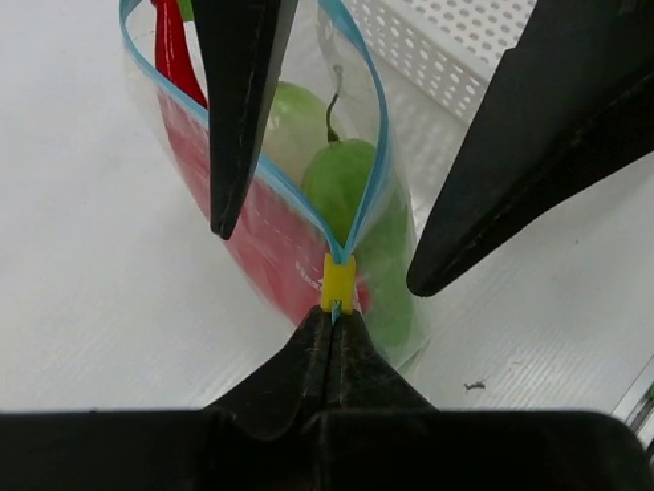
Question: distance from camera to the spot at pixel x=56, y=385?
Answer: 0.301 metres.

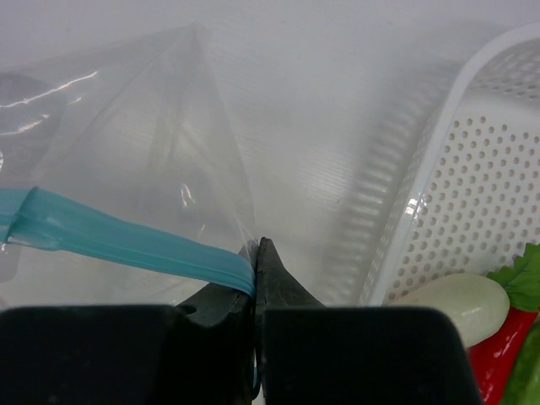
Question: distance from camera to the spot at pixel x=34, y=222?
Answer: 0.088 metres.

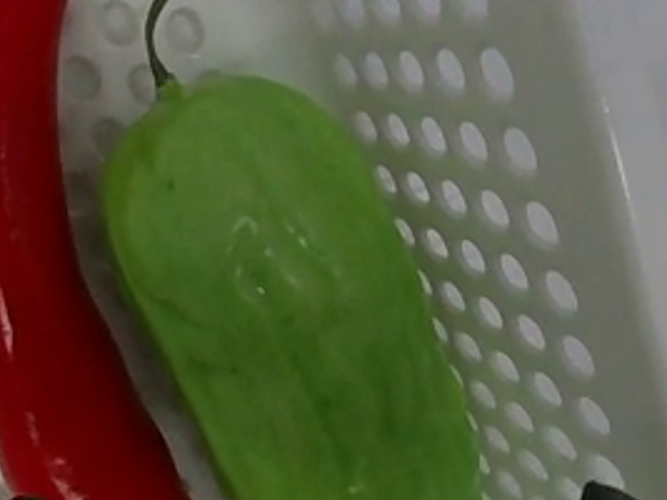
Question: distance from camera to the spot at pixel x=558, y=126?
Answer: 0.133 metres.

